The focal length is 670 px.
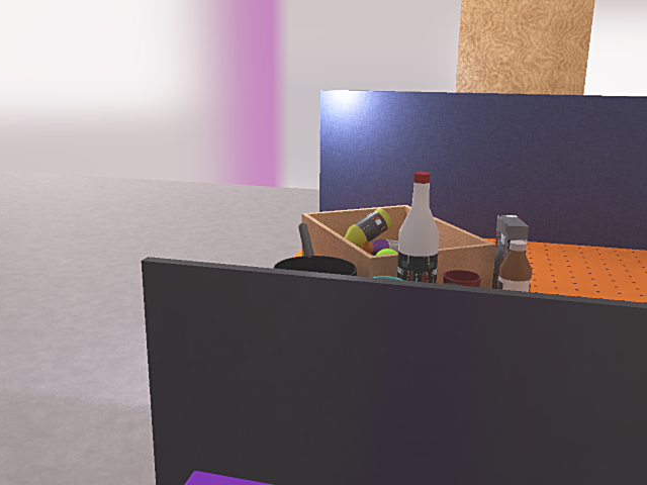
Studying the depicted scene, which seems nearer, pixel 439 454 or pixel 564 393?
pixel 564 393

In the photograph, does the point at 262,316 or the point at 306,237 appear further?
the point at 306,237

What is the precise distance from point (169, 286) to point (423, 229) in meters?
0.504

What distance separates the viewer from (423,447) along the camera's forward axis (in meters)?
0.952

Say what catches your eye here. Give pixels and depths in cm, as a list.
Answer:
- bottle (369, 227): 163.8 cm

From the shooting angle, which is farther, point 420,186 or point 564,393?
point 420,186

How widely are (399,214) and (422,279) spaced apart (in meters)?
0.544

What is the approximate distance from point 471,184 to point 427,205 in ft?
2.287

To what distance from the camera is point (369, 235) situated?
164.0 cm

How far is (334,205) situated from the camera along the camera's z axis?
2.030 meters

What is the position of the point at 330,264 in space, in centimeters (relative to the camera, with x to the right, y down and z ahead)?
(1.4, 4.7, 144.2)

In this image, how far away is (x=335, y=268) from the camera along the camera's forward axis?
1.439m

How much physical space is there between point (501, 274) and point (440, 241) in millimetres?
359

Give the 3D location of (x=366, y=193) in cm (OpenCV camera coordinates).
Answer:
(12.8, -14.6, 199.7)

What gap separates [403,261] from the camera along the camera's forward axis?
1.282 m

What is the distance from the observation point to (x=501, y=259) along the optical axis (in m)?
1.441

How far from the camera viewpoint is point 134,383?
2558mm

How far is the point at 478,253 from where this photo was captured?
1.447 metres
